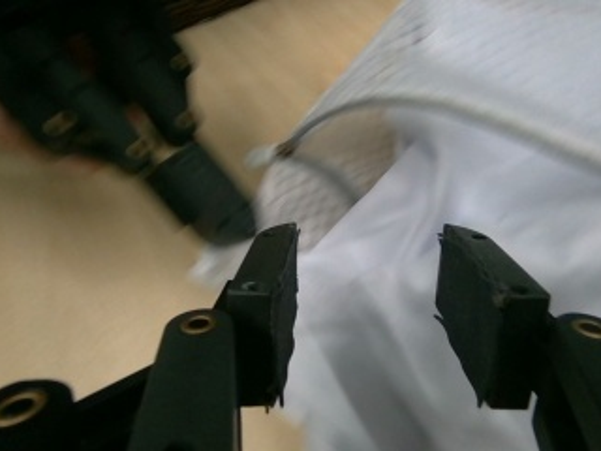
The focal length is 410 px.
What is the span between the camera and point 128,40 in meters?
0.143

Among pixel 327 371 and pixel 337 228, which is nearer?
pixel 327 371

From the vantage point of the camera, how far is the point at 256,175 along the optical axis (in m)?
0.219

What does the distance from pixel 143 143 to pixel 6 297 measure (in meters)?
0.118

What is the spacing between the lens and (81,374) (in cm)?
17.6

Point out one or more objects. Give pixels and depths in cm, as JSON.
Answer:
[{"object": "white garment", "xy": [532, 217], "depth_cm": 18.5}]

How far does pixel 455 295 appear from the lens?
0.088 m

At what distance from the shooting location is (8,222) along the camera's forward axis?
0.223 metres

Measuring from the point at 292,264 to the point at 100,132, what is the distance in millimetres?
89

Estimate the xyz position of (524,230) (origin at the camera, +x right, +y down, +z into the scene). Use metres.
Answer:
(0.105, 0.002, 0.183)

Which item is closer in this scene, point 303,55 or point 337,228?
point 337,228

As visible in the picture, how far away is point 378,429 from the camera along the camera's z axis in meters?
0.150

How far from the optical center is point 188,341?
0.065 metres

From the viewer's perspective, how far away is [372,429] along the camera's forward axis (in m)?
0.150

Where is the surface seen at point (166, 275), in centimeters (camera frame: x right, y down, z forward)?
(-6.2, 2.3, 19.5)

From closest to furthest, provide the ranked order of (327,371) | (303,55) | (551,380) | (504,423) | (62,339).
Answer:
(551,380), (504,423), (327,371), (62,339), (303,55)

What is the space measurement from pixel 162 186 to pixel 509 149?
16.4 centimetres

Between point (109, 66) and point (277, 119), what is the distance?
10.7 cm
